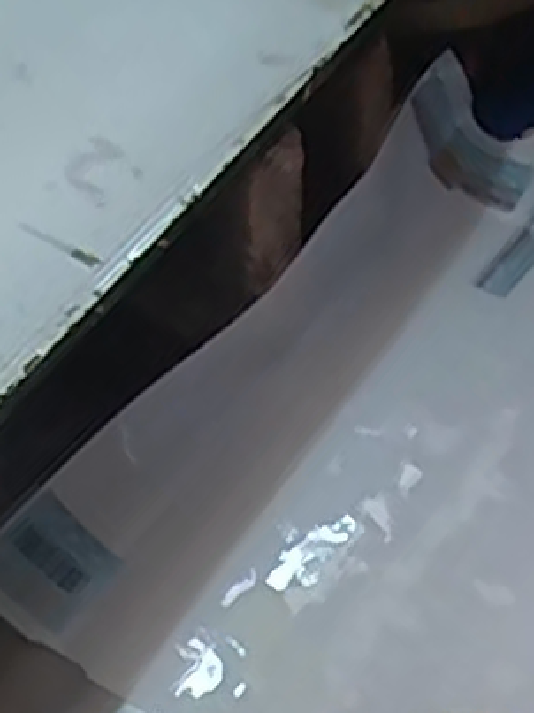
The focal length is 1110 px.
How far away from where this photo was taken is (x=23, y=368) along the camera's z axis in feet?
1.27

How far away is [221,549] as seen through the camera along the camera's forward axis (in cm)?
47.9

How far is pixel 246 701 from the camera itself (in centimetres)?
42.9

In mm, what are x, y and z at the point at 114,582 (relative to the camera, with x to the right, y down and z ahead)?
(-64, 96, 469)

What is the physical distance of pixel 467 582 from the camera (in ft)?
1.46

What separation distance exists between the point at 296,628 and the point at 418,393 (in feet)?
0.42

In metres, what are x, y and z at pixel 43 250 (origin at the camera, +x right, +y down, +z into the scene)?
(-0.083, -0.039, 0.427)

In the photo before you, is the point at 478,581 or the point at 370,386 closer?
the point at 478,581

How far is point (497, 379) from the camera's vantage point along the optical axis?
52.8cm

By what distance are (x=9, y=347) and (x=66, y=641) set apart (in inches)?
5.17

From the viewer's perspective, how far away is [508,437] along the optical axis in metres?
0.50

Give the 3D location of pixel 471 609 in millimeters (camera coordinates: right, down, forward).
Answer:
(82, 102, 440)

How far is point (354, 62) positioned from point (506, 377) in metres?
0.16

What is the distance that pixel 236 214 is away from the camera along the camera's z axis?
1.582ft

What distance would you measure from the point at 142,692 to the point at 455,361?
215 mm

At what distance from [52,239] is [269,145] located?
0.10m

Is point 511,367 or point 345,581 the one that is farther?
point 511,367

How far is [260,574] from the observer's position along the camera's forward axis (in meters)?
0.47

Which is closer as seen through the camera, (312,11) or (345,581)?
(345,581)

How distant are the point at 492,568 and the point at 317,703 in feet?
0.29

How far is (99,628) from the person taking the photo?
0.46m
